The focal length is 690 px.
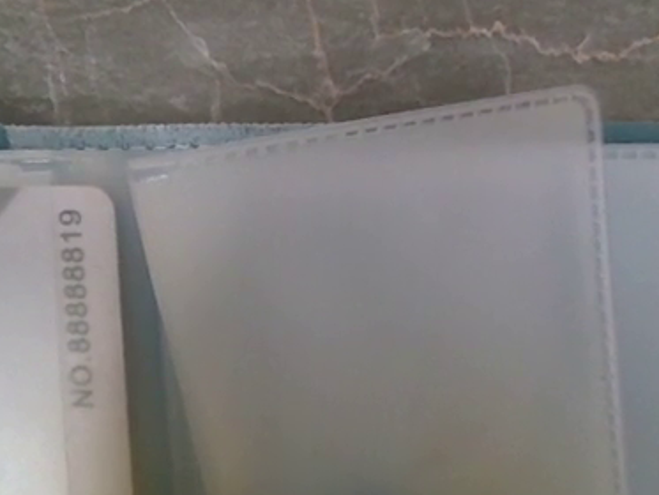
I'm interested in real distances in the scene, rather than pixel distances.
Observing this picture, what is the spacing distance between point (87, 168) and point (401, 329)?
42mm

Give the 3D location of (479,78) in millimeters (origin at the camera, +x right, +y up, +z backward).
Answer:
(18, 20, -85)

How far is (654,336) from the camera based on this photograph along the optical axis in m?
0.082

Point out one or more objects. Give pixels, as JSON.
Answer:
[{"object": "raised clear sleeve", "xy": [400, 345]}]

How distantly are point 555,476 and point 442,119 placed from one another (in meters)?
0.045

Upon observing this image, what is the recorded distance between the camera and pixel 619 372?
0.270ft

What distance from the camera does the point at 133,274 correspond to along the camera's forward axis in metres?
0.084

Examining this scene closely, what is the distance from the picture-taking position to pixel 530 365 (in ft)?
0.267

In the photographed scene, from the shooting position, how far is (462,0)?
3.31 inches

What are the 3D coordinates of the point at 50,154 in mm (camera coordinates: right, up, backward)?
(-33, 11, -83)

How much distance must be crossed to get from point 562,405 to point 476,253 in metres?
0.022

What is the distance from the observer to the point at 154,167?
0.079 meters

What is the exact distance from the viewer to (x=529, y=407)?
0.270ft

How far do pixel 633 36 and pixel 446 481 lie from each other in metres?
0.058

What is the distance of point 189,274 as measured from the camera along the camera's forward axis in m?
0.080
